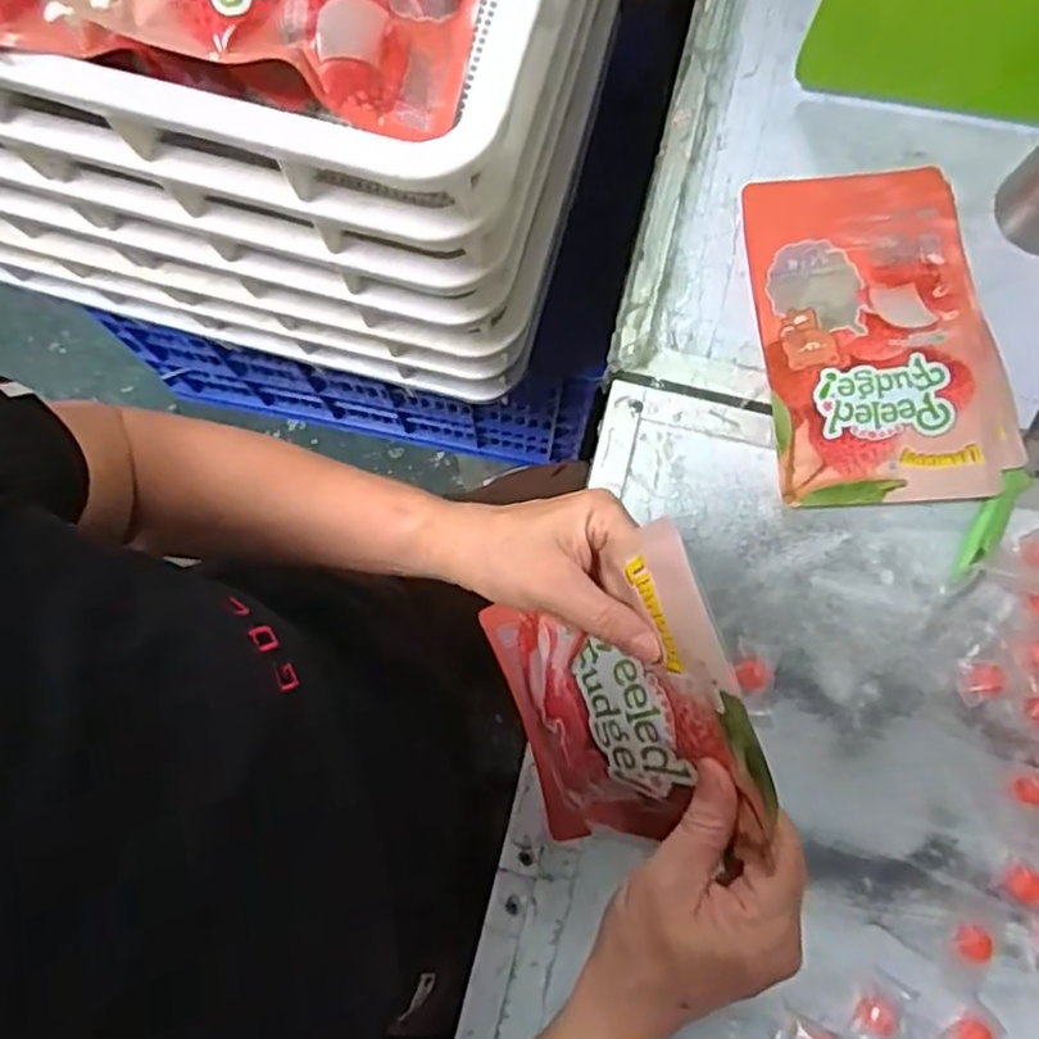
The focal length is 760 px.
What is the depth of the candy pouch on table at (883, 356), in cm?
57.6
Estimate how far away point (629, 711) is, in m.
0.401
